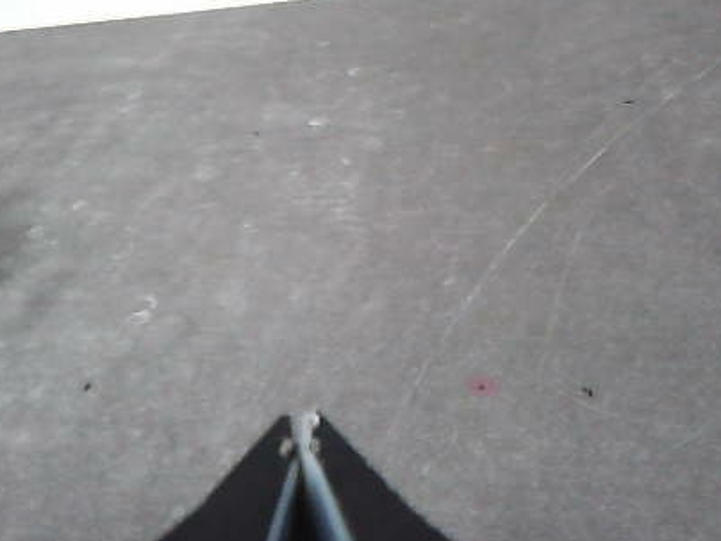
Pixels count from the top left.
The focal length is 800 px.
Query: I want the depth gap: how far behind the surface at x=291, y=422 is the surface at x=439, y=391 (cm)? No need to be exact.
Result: 18 centimetres.
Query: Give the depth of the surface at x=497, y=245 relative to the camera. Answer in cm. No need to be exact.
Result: 38 centimetres.
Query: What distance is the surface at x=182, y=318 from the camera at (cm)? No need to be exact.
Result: 36 centimetres.
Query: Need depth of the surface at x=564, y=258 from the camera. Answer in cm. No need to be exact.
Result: 36 centimetres.
